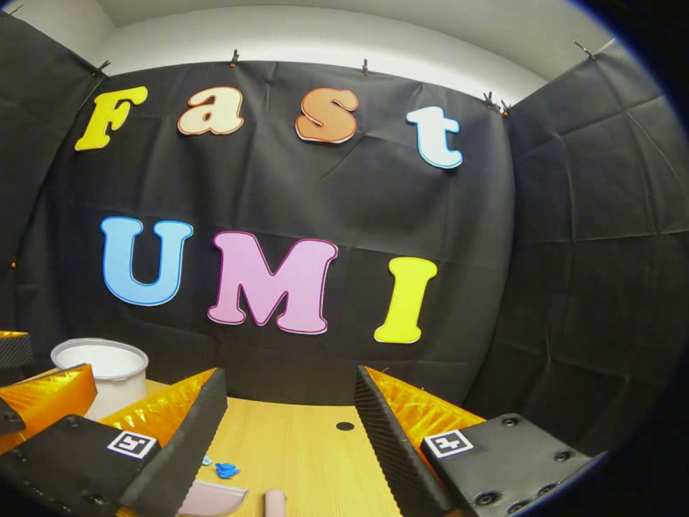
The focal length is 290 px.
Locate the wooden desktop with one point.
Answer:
(312, 455)

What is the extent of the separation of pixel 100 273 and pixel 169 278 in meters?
0.327

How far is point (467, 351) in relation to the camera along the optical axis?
1095mm

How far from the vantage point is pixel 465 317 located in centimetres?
108.6

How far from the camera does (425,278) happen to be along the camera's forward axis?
3.469 ft

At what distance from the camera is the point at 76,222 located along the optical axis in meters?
0.764

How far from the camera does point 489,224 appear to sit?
43.76 inches

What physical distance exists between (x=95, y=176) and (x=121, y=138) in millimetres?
222

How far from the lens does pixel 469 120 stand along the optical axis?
1145 mm

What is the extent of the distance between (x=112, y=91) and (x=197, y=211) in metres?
0.970

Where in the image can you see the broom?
(276,516)

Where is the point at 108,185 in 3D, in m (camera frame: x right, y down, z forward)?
(-0.934, -0.339, 0.803)

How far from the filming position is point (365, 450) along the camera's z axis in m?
0.636

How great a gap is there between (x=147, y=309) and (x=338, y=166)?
37.23 inches

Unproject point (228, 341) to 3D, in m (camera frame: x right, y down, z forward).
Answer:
(-0.401, 0.344, 0.906)

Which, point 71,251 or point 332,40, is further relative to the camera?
point 332,40

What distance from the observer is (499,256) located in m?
1.123
